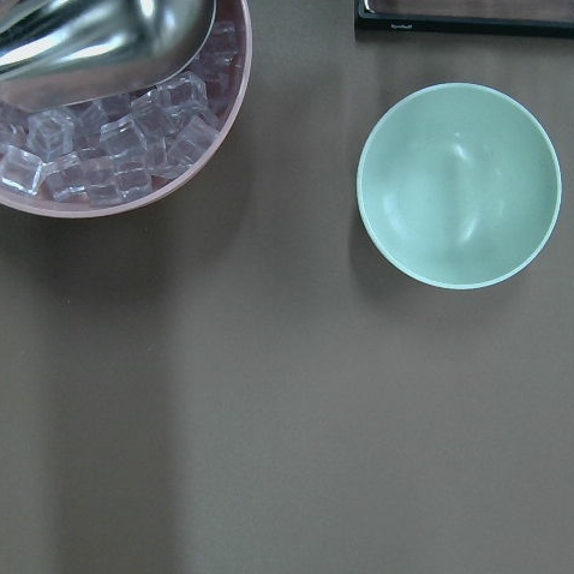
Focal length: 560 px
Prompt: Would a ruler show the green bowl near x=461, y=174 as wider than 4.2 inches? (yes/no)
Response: yes

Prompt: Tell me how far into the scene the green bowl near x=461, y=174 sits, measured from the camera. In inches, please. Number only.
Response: 16.2

